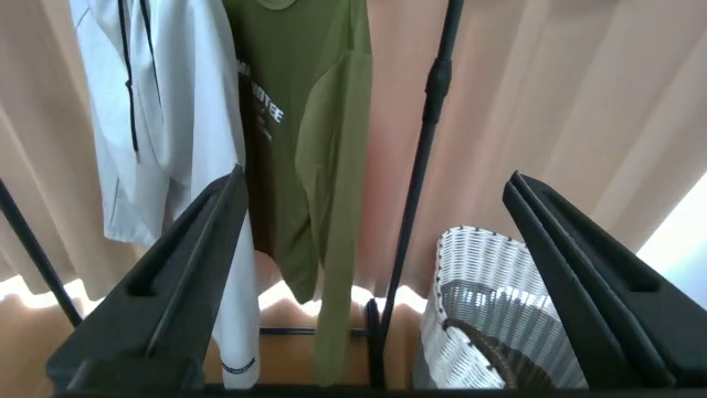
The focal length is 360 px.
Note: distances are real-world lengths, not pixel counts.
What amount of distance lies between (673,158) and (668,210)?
179 millimetres

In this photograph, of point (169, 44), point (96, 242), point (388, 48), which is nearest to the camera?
point (169, 44)

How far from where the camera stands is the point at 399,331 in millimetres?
974

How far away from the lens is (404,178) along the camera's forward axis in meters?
0.861

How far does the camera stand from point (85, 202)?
0.834m

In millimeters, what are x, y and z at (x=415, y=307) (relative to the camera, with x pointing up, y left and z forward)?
(-309, -185, 1030)

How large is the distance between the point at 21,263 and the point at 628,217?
1631mm

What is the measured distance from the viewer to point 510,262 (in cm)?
80.4

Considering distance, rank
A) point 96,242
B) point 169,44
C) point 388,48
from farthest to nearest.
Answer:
1. point 96,242
2. point 388,48
3. point 169,44

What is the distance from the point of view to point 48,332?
91.2 cm

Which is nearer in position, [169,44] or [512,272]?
[169,44]

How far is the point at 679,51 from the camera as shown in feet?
2.256

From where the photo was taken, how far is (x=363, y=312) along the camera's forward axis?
1032mm

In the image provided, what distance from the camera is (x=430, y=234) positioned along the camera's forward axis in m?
0.985

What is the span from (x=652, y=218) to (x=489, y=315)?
1.735 ft

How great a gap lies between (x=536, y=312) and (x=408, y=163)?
0.445m

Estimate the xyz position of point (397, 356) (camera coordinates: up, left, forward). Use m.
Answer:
(-0.403, -0.118, 0.923)

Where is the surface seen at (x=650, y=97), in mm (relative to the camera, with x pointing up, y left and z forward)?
(217, -631, 746)

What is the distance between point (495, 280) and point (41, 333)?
1150 mm

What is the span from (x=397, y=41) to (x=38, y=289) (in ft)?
3.752

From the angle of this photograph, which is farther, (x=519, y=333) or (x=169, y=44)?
(x=519, y=333)

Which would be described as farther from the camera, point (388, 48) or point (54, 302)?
point (54, 302)

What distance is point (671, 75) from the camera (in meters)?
0.716
